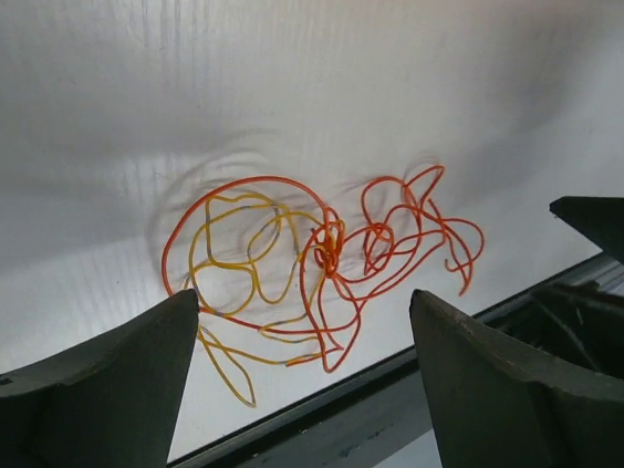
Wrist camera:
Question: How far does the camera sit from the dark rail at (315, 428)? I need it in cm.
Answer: About 32.7 cm.

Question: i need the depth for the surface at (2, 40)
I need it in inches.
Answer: About 4.4 in.

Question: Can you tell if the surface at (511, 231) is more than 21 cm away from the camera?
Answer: Yes.

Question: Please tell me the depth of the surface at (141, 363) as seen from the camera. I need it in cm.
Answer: About 9.6 cm.

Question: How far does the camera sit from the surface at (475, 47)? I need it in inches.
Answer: About 8.7 in.

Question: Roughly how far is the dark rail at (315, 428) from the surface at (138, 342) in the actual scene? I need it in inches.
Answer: About 10.5 in.

